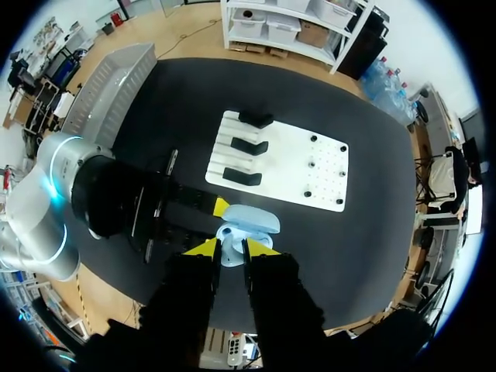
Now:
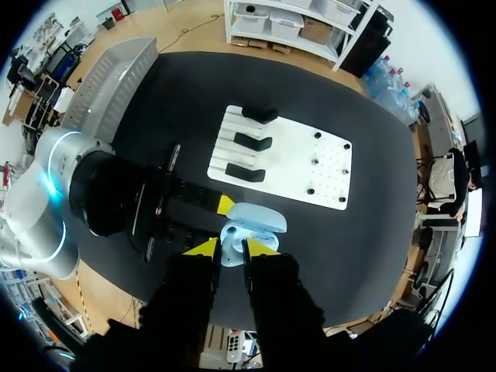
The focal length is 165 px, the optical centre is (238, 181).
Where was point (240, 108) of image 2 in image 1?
[237, 114]
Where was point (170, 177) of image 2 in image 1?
[168, 181]
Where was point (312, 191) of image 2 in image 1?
[309, 194]
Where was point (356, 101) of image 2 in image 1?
[352, 104]
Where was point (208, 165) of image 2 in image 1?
[206, 169]
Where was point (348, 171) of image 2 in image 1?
[345, 173]
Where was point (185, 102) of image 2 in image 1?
[183, 108]
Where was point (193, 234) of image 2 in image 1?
[190, 236]
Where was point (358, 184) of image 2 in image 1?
[355, 185]
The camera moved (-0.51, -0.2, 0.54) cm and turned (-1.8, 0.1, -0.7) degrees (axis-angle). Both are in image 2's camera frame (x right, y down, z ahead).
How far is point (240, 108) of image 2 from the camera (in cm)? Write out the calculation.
Match in image 1: (237, 114)
Lens distortion: small
Corrected for the turn = (237, 114) rotated by (1.8, -0.1, 0.7) degrees = (238, 108)
Disparity in x = 238 - 240 = -2 px, too small to triangulate
Depth: about 31.6 cm
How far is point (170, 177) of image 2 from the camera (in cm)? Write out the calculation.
Match in image 1: (168, 181)
Lens distortion: small
Corrected for the turn = (168, 181) rotated by (1.8, -0.1, 0.7) degrees = (168, 175)
Disparity in x = 168 - 170 = -2 px, too small to triangulate
Depth: about 15.2 cm
